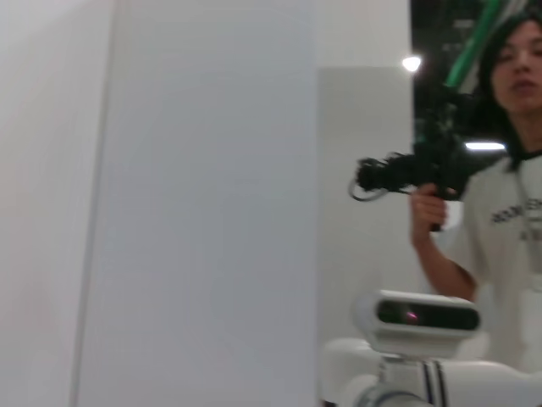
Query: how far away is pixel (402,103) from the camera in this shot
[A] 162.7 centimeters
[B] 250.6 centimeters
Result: A
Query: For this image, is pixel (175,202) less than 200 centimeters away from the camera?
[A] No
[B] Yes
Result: B
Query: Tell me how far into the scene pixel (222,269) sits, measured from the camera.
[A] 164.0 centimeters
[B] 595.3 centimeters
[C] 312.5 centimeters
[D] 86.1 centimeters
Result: D
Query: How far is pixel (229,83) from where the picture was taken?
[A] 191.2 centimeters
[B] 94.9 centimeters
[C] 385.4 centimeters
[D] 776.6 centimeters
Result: B
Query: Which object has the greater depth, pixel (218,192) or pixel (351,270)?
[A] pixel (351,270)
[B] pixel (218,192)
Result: A
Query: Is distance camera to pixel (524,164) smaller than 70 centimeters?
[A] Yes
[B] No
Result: B
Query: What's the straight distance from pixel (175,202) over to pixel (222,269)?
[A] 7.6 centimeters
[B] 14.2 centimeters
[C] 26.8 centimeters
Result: B
